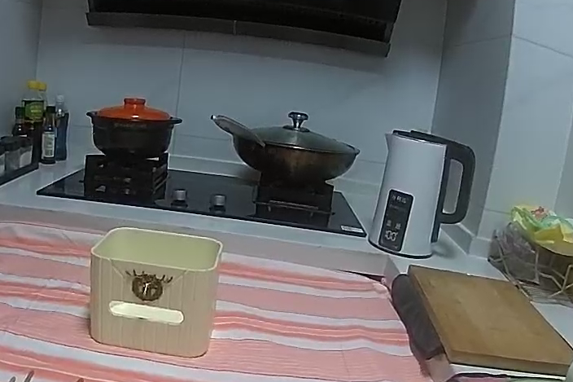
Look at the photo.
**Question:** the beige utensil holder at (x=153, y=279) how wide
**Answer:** Around 6.3 inches, I'd say.

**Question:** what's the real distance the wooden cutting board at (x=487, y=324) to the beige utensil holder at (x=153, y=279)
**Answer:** ~18.6 inches

